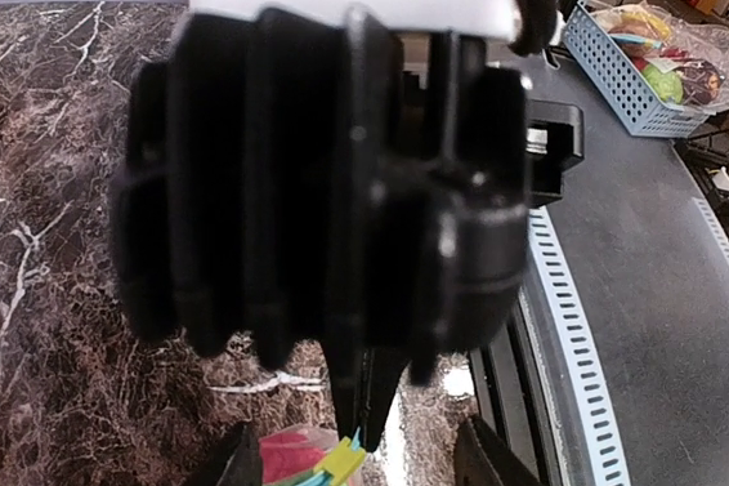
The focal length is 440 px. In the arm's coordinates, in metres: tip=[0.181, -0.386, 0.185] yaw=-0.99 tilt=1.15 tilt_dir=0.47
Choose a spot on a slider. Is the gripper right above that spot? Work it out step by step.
Slider: at (344, 462)
Where the gripper would land: (336, 457)
Gap right in the picture ≈ 0.003 m
Gap up in the picture ≈ -0.002 m
Picture right, in the arm's axes = (cos(yaw), sin(yaw)) = (cos(-0.99), sin(-0.99)) = (0.549, -0.836)
Picture up, in the arm's axes = (-sin(yaw), cos(yaw)) = (0.836, 0.549)
Move = gap right · picture right + gap up · picture up = 0.003 · (0.549, -0.836) + (-0.002) · (0.836, 0.549) = (0.000, -0.004) m
New position = tip + move = (0.181, -0.386) + (0.000, -0.004) = (0.181, -0.390) m
Distance to move = √(0.000² + (-0.004)²) = 0.004 m
Lined up (within 0.02 m)? 0.004 < 0.02, so yes
